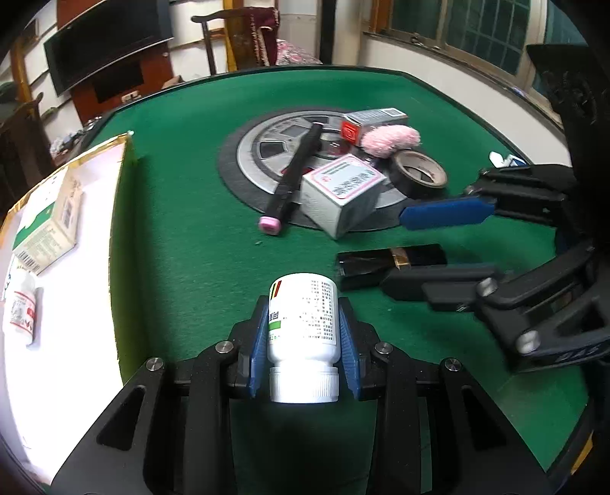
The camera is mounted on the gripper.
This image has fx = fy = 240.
distance from the red-grey box located at (x=372, y=118) to the spot at pixel (x=230, y=60) is roughly 204.9 cm
The photo places the white pill bottle located at (x=303, y=328) at a depth of 9.5 cm.
The Euclidean distance from the white pill bottle located at (x=303, y=328) to the tube located at (x=393, y=261) measures 6.8 cm.
Judging by eye, the spot at pixel (x=124, y=108) is 37.9 cm from the camera.
Measured point to point, the pink puff located at (x=389, y=141) and the black marker located at (x=294, y=179) are 9.7 cm apart.
The nearer to the camera, of the white box located at (x=341, y=194) and the black marker located at (x=294, y=179), is the white box.
Relative to the camera, the spot at pixel (x=137, y=289) sits at a depth of 13.0 cm.
